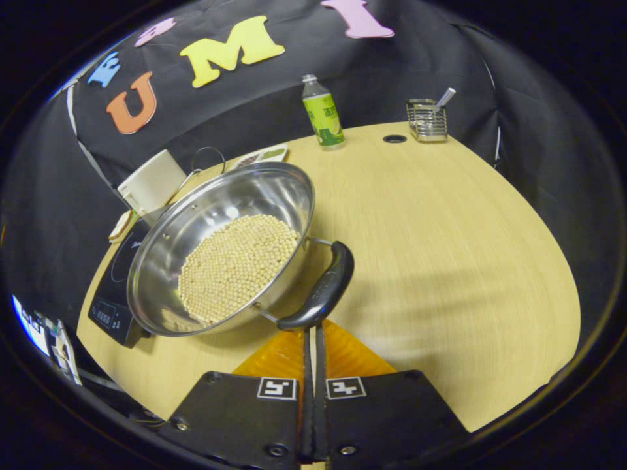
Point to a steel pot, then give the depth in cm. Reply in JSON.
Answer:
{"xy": [196, 242], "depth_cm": 30.6}

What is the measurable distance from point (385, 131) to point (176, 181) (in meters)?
0.689

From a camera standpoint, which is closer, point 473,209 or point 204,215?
point 473,209

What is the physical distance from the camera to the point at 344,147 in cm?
44.1

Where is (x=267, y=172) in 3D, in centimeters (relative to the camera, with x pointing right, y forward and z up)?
(-6.5, 28.3, 10.1)

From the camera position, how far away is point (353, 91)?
1.778 feet

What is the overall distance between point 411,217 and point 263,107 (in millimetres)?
674

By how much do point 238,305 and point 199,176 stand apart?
62.5cm

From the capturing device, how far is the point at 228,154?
2.417ft

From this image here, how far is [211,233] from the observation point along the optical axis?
0.315m

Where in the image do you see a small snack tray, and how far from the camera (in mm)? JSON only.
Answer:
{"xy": [258, 156], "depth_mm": 518}

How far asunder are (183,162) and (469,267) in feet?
3.284

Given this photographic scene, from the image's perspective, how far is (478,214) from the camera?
19.8 cm

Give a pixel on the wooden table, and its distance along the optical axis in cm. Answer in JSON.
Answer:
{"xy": [445, 248], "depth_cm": 18.6}

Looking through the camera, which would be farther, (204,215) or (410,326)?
(204,215)

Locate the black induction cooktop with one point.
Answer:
(115,287)

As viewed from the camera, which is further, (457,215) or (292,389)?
(457,215)

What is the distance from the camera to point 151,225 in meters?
0.370

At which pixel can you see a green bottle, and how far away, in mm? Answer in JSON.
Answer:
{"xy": [322, 112], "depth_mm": 368}

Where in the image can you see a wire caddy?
[427,119]

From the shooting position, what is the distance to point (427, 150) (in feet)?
1.105

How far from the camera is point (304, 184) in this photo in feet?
0.760

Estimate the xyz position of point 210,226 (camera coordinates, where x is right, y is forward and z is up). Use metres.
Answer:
(-0.170, 0.318, 0.017)
